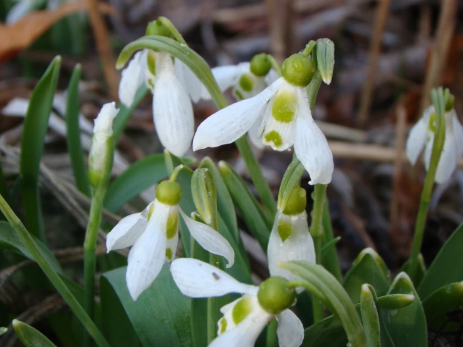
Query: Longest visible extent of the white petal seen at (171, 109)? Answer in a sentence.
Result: It measures roughly 2.8 centimeters.
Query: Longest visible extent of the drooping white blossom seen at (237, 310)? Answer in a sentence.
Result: It measures roughly 3.4 centimeters.
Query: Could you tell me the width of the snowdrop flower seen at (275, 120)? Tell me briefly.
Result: 3.0 centimeters, roughly.
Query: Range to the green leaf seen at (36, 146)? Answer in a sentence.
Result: That's 26.8 centimeters.
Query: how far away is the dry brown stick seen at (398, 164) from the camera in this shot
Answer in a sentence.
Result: It's roughly 36.5 centimeters from the lens.
